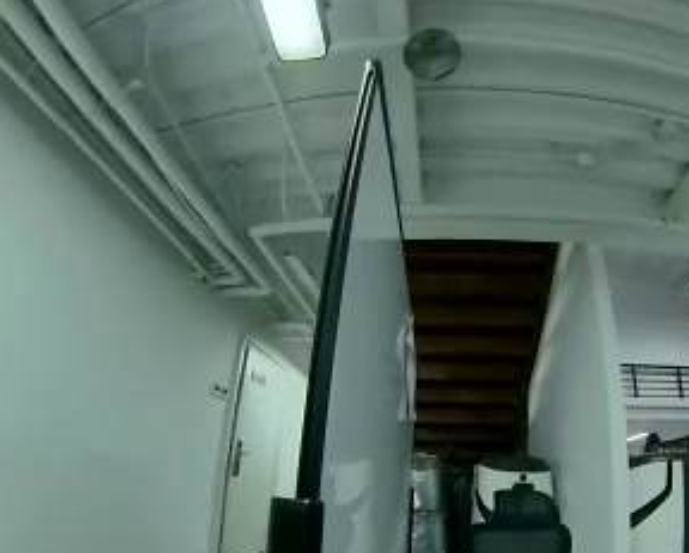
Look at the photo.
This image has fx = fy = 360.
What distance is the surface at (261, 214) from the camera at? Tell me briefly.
It's about 9.0 ft away.

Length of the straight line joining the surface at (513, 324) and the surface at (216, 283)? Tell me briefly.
7.8 ft or so.

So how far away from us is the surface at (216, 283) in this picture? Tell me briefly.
Looks like 9.7 ft.

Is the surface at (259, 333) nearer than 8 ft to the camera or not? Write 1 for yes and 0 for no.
0

